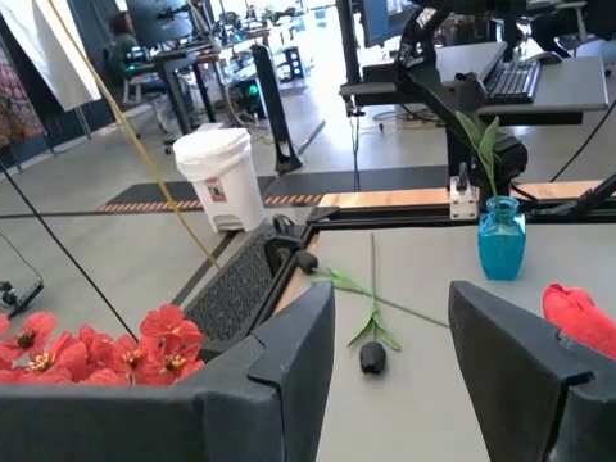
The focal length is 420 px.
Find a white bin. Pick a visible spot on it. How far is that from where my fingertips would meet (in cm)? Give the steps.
Where the fingertips would meet: pixel (393, 307), depth: about 11.0 cm
White bin: pixel (213, 152), depth: about 232.3 cm
Ahead = object depth - fingertip depth = 232.3 - 11.0 = 221.3 cm
Right of the fingertips: about -80.2 cm
Down from the fingertips: about -48.4 cm
Distance = sqrt(ahead^2 + right^2 + down^2) = sqrt(221.3^2 + (-80.2)^2 + (-48.4)^2) = 240.3 cm
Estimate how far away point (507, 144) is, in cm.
73.7
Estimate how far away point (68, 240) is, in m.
2.916
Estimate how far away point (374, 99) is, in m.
1.313
